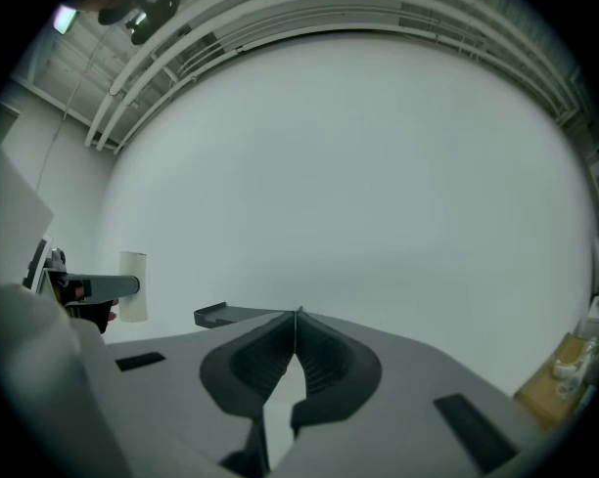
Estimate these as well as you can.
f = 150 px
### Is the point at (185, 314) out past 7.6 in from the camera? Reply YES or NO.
YES

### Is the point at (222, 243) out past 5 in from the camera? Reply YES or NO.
YES

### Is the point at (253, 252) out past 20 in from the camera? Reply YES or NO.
NO

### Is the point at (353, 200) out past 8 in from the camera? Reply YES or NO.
YES

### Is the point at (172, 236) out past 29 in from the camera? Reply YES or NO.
NO

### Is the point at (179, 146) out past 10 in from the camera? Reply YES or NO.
YES

